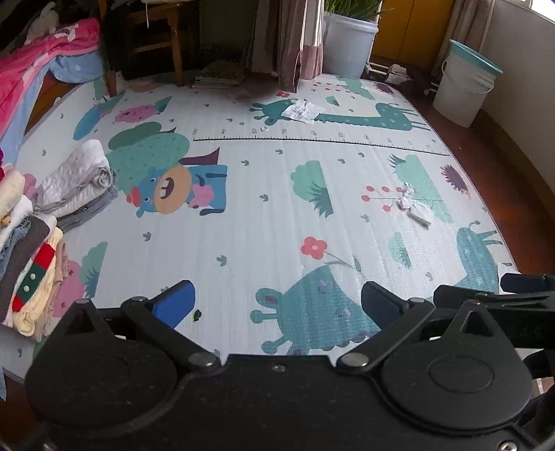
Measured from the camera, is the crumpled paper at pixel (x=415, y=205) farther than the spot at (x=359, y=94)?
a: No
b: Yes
a
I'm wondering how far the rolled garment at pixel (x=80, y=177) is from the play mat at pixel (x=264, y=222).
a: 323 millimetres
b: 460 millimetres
b
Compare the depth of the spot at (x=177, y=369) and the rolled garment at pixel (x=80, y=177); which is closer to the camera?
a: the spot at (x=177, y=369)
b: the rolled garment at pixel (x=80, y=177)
a
